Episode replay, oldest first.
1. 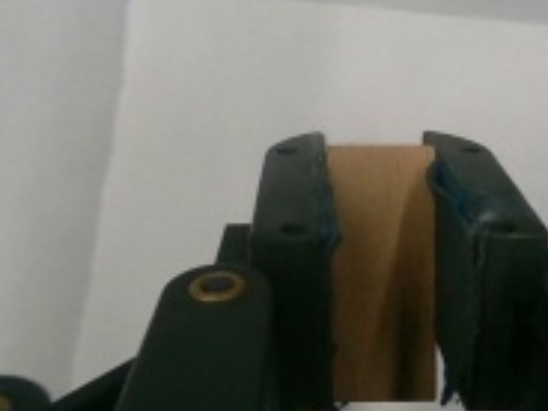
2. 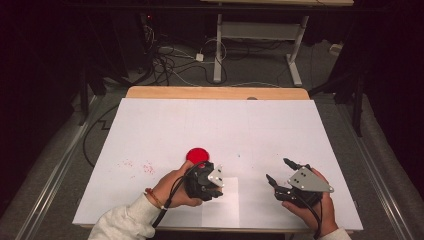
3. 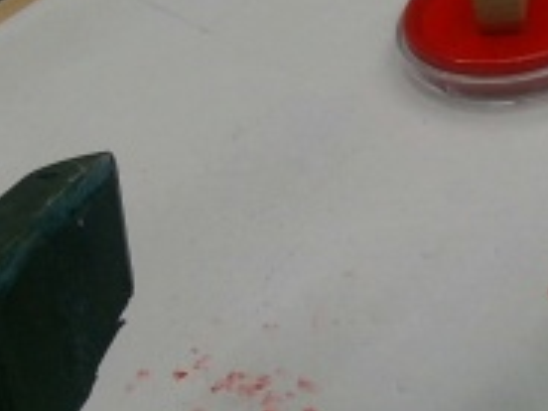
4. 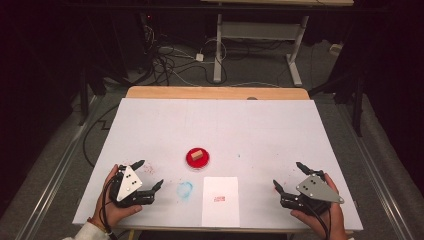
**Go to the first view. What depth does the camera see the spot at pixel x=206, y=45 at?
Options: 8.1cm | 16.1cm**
16.1cm

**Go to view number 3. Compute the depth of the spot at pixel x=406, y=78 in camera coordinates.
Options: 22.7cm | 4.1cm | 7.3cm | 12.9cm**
22.7cm

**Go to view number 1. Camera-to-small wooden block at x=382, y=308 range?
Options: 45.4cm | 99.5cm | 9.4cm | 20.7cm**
9.4cm

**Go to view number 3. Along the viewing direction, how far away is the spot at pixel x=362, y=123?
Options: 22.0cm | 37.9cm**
22.0cm

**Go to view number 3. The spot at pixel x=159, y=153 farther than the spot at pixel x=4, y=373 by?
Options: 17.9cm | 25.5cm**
17.9cm

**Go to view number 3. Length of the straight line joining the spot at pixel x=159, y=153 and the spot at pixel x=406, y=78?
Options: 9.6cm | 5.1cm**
9.6cm

